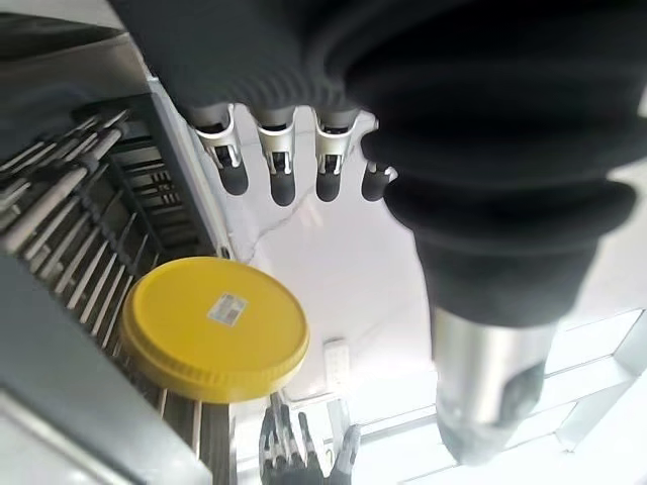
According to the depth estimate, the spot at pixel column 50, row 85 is 31.8 cm from the camera.
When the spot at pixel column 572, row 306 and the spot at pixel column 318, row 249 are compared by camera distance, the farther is the spot at pixel column 318, row 249.
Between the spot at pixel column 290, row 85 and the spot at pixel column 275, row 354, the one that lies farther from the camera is the spot at pixel column 275, row 354.
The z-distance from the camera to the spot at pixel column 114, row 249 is 32.4 cm.
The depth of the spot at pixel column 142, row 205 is 40.9 cm.
